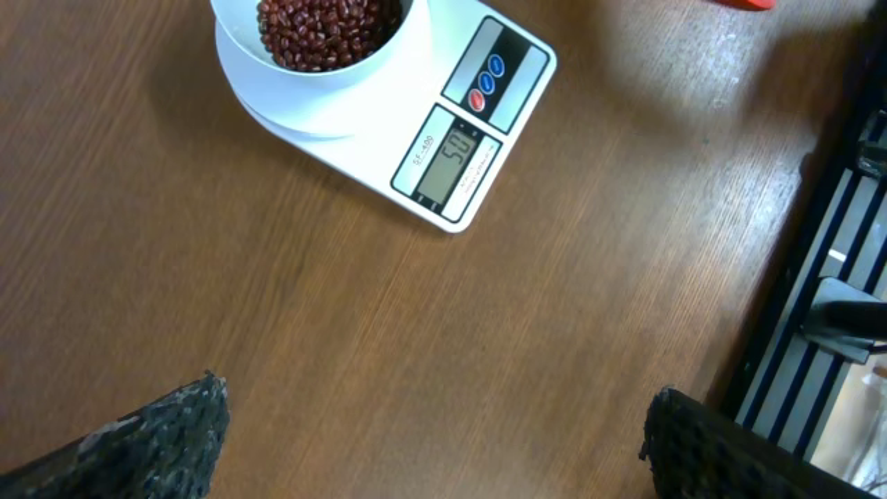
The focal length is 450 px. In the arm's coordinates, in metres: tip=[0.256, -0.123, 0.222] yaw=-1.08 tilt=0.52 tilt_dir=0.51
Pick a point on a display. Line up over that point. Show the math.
Display: at (453, 153)
Where the gripper would land: (445, 317)
Error right in the image ≈ 0.004 m
Error up in the image ≈ 0.116 m
Image right, in the arm's axes = (cos(yaw), sin(yaw)) = (cos(-1.08), sin(-1.08)) = (0.471, -0.882)
Image up, in the arm's axes = (-sin(yaw), cos(yaw)) = (0.882, 0.471)
Move = error right × image right + error up × image up = 0.004 × (0.471, -0.882) + 0.116 × (0.882, 0.471) = (0.104, 0.051) m
Goal = tip + move = (0.256, -0.123) + (0.104, 0.051) = (0.360, -0.072) m
Length of the move = √(0.104² + 0.051²) = 0.116 m
Lined up already (within 0.02 m)? 0.116 ≥ 0.02, so no
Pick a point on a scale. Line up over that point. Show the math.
Scale: at (417, 130)
Where the gripper would land: (445, 317)
Error right in the image ≈ -0.020 m
Error up in the image ≈ 0.130 m
Image right, in the arm's axes = (cos(yaw), sin(yaw)) = (cos(-1.08), sin(-1.08)) = (0.471, -0.882)
Image up, in the arm's axes = (-sin(yaw), cos(yaw)) = (0.882, 0.471)
Move = error right × image right + error up × image up = -0.020 × (0.471, -0.882) + 0.130 × (0.882, 0.471) = (0.105, 0.079) m
Goal = tip + move = (0.256, -0.123) + (0.105, 0.079) = (0.361, -0.044) m
Length of the move = √(0.105² + 0.079²) = 0.131 m
Lined up already (within 0.02 m)? 0.131 ≥ 0.02, so no
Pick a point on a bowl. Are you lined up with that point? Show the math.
Bowl: at (244, 33)
Where the gripper would land: (445, 317)
Error right in the image ≈ -0.123 m
Error up in the image ≈ 0.173 m
Image right, in the arm's axes = (cos(yaw), sin(yaw)) = (cos(-1.08), sin(-1.08)) = (0.471, -0.882)
Image up, in the arm's axes = (-sin(yaw), cos(yaw)) = (0.882, 0.471)
Move = error right × image right + error up × image up = -0.123 × (0.471, -0.882) + 0.173 × (0.882, 0.471) = (0.095, 0.190) m
Goal = tip + move = (0.256, -0.123) + (0.095, 0.190) = (0.351, 0.067) m
Length of the move = √(0.095² + 0.190²) = 0.212 m
Lined up (within 0.02 m)? 0.212 ≥ 0.02, so no
